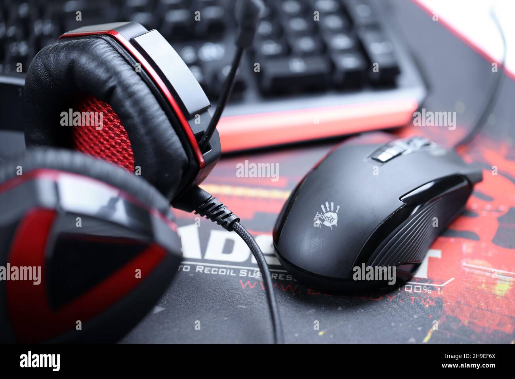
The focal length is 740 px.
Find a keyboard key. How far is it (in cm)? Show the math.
Pixel: (294, 73)
Endpoints: (260, 78), (330, 70)
Apparent size = √((330 − 260)² + (78 − 70)²) = 70 px
Real size ≈ 4.2 cm
Depth = focal length × real size / apparent size = 740 × 4.2 / 70 = 44.4 cm
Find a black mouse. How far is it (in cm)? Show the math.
Pixel: (370, 211)
Endpoints: (281, 261), (462, 160)
Apparent size = √((462 − 281)² + (261 − 160)²) = 207 px
Real size ≈ 9.7 cm
Depth = focal length × real size / apparent size = 740 × 9.7 / 207 = 34.7 cm
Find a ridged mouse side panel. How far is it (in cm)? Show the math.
Pixel: (418, 232)
Endpoints: (369, 265), (463, 197)
Apparent size = √((463 − 369)² + (265 − 197)²) = 116 px
Real size ≈ 5.5 cm
Depth = focal length × real size / apparent size = 740 × 5.5 / 116 = 35.1 cm
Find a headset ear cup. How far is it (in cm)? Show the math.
Pixel: (111, 96)
Endpoints: (33, 61), (192, 175)
Apparent size = √((192 − 33)² + (175 − 61)²) = 196 px
Real size ≈ 8.5 cm
Depth = focal length × real size / apparent size = 740 × 8.5 / 196 = 32.1 cm
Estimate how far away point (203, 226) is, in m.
0.388
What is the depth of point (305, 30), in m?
0.458
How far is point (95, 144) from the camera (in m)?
0.343
